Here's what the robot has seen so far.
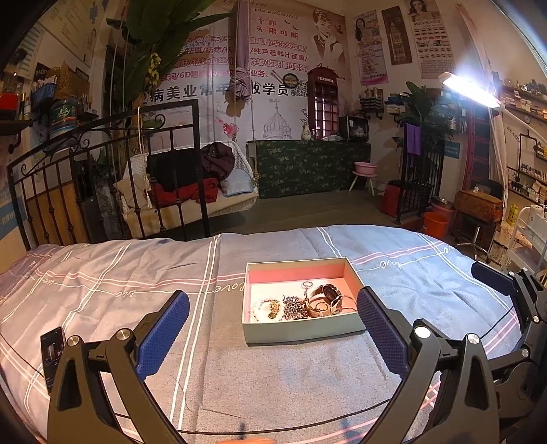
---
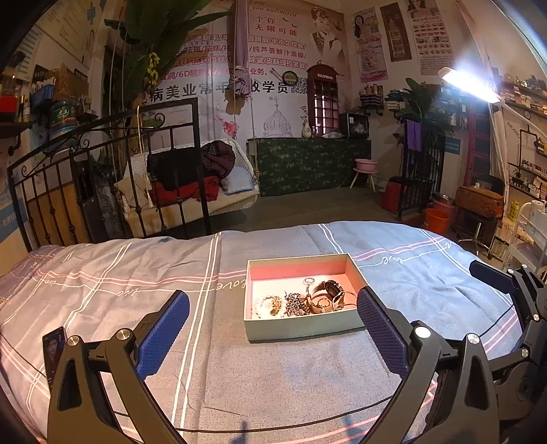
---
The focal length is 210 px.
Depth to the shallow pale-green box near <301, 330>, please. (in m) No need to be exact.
about 0.3 m

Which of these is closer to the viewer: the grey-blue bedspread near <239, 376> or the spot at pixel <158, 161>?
the grey-blue bedspread near <239, 376>

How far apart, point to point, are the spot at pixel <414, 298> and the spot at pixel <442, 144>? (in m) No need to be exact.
about 2.7 m

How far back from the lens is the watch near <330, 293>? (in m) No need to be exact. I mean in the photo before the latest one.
about 0.3 m

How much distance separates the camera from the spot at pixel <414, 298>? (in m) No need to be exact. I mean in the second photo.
about 0.3 m

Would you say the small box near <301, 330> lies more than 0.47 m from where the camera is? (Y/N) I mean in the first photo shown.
N

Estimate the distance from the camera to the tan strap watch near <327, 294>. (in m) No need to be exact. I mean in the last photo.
about 0.4 m

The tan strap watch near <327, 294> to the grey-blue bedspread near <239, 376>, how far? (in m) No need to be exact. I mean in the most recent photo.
about 0.2 m

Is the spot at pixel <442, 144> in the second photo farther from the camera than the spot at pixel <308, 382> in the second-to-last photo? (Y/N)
Y

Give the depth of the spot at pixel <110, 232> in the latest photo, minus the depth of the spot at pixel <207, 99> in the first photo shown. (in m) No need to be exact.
-0.7 m

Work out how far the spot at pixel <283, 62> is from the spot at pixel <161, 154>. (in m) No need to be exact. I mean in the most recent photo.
about 2.3 m

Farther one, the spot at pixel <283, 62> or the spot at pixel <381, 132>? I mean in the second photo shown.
the spot at pixel <381, 132>

